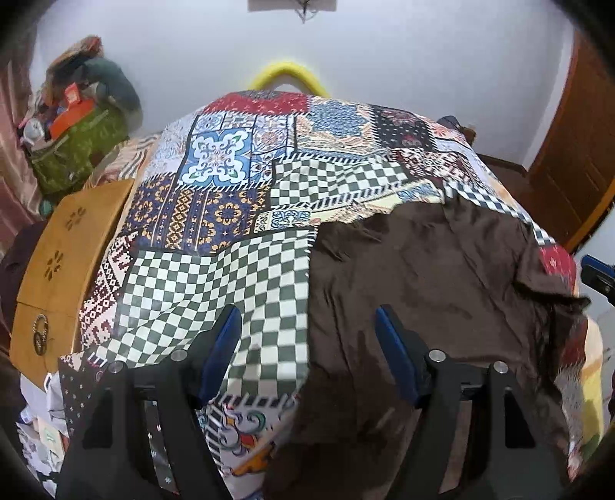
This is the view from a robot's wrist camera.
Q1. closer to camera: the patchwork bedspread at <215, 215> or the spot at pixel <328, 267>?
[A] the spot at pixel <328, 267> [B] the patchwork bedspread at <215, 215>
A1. A

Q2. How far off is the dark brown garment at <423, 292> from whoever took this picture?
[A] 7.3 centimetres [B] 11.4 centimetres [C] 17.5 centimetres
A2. C

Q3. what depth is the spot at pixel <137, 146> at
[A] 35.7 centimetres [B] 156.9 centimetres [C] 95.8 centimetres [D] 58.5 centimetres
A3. D

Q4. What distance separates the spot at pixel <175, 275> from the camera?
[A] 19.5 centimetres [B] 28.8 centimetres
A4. B

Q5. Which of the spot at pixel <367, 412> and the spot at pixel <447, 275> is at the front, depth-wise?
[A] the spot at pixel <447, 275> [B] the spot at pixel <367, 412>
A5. B

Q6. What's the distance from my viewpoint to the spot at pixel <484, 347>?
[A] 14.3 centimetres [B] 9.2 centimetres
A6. A

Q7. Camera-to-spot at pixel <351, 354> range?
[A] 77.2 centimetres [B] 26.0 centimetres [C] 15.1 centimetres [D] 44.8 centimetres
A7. C

